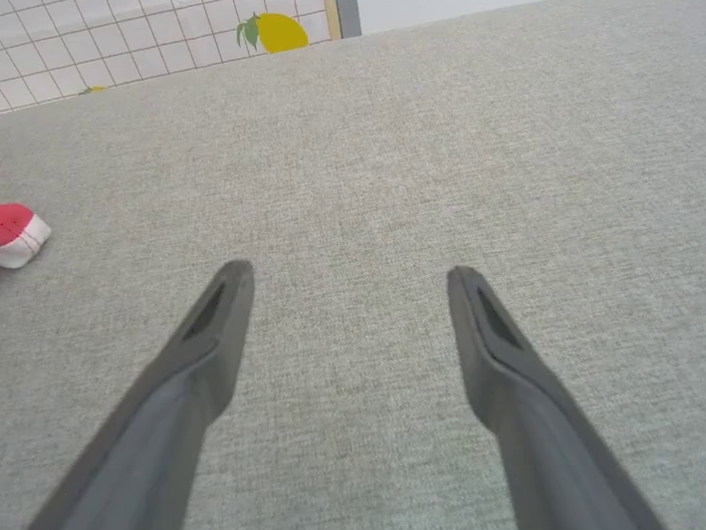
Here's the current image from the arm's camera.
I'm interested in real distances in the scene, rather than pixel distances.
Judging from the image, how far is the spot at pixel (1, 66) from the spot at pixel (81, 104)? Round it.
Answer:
About 22 inches
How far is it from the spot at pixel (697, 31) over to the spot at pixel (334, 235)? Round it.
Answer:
About 11 inches
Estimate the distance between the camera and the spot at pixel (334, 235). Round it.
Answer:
About 8 inches
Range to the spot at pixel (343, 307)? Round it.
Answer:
About 7 inches
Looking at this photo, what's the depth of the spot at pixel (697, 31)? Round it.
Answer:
About 12 inches
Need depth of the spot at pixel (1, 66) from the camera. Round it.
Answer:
About 28 inches
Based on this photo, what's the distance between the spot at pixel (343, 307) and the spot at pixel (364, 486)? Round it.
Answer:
About 2 inches
